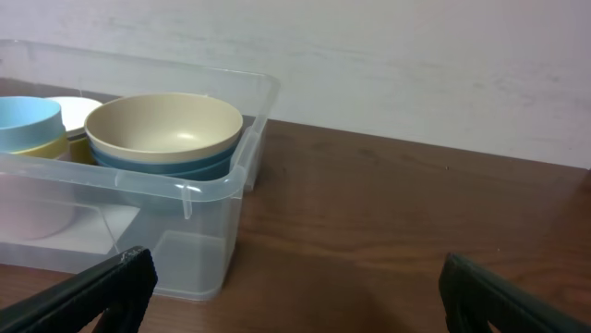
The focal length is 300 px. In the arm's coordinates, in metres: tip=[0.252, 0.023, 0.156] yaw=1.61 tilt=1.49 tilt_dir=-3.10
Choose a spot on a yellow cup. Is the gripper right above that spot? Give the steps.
Yellow cup: at (54, 148)
Where the gripper would land: below the picture
Offset right in the picture ~ -0.200 m
Offset up in the picture ~ 0.157 m
Picture right, in the arm's axes = (cos(yaw), sin(yaw)) = (cos(1.61), sin(1.61)) = (-0.039, 0.999)
Picture up, in the arm's axes = (-sin(yaw), cos(yaw)) = (-0.999, -0.039)
Move = offset right * picture right + offset up * picture up = -0.200 * (-0.039, 0.999) + 0.157 * (-0.999, -0.039) = (-0.149, -0.206) m
Goal = tip + move = (0.252, 0.023) + (-0.149, -0.206) = (0.103, -0.183) m
Distance to move = sqrt((-0.149)**2 + (-0.206)**2) = 0.254 m
Lined up (within 0.02 m)? 0.254 >= 0.02, so no
